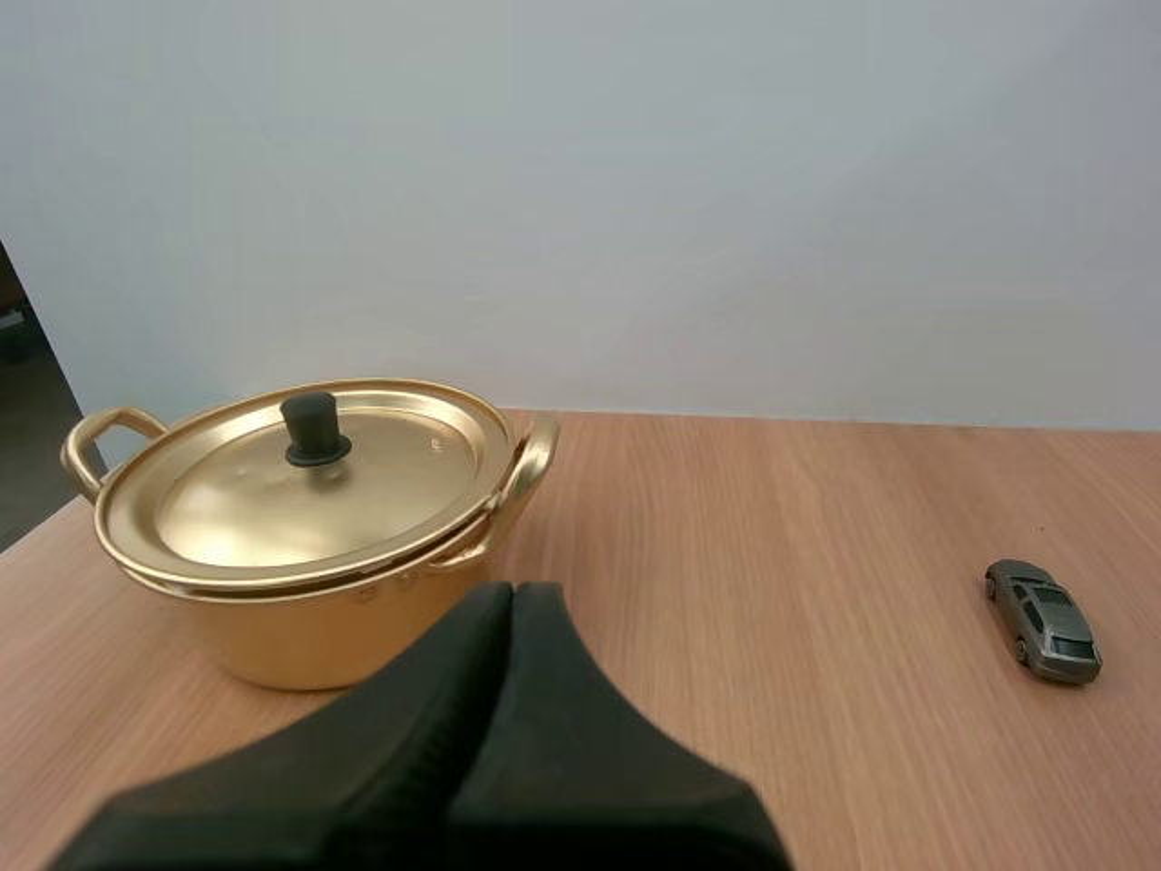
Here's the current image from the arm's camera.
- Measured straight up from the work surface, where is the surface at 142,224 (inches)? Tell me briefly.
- Its height is 5.1 inches.
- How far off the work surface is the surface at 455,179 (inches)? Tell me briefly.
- Its height is 6.2 inches.
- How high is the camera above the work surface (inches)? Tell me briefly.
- It's 9.0 inches up.
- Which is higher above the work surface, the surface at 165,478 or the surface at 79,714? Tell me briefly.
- The surface at 165,478 is higher.
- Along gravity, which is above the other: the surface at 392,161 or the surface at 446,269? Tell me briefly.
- It's the surface at 392,161.
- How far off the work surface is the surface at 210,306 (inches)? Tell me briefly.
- It's 2.9 inches up.
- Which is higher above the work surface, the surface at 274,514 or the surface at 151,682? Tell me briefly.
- The surface at 274,514 is higher.
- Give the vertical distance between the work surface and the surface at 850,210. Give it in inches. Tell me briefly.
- Its height is 5.4 inches.
